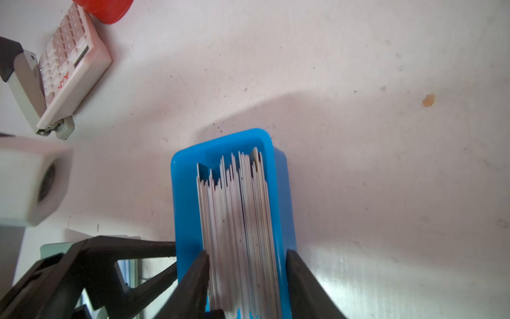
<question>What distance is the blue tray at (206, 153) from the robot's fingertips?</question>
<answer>roughly 69 millimeters</answer>
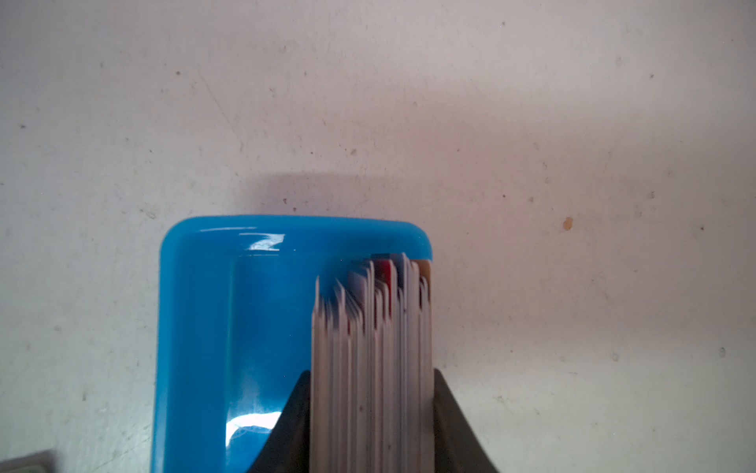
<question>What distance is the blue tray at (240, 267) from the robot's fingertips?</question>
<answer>roughly 72 millimeters</answer>
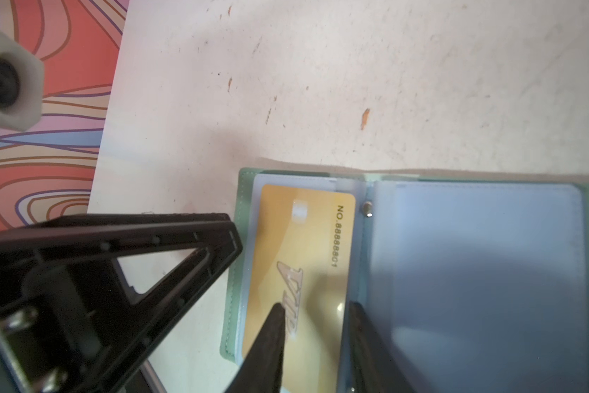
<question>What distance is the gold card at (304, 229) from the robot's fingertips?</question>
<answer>roughly 34 millimeters</answer>
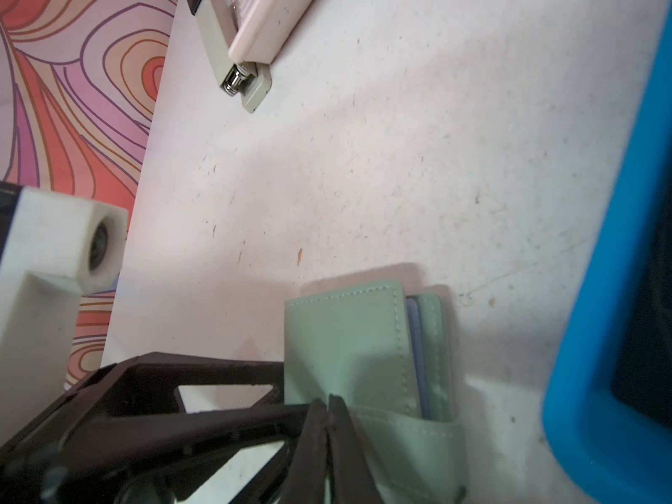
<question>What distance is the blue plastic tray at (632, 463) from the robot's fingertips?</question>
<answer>roughly 73 millimeters</answer>
